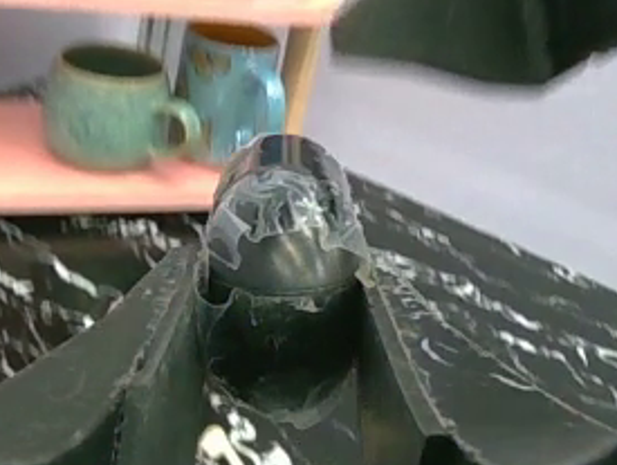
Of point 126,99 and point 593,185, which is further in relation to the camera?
point 593,185

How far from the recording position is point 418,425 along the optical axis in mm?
79

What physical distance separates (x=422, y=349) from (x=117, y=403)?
0.115 feet

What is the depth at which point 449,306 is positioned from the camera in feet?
2.377

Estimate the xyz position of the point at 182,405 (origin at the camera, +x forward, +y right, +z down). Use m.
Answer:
(0.086, -0.012, 0.016)

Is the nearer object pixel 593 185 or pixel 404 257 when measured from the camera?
pixel 404 257

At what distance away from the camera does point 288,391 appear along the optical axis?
12.9 centimetres

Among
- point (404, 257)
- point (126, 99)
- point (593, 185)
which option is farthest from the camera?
point (593, 185)

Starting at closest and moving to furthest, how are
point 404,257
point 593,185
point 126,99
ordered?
point 126,99 < point 404,257 < point 593,185

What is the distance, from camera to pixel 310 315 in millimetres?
124

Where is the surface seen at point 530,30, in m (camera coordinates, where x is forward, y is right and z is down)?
(0.281, 0.072, -0.066)

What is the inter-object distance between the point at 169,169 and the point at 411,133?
28.8cm

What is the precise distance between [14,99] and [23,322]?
30.1 centimetres

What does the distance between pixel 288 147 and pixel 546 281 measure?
26.87 inches

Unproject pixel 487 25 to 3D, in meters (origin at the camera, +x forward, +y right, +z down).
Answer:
(0.274, 0.057, -0.065)

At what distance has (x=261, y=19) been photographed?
0.681m

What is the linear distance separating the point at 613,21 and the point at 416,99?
0.658 meters

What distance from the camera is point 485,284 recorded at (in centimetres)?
76.6

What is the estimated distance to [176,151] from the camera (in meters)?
0.728

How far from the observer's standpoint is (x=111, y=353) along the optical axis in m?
0.097

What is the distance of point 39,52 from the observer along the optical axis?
0.918 meters

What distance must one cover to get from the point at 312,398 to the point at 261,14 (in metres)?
0.582
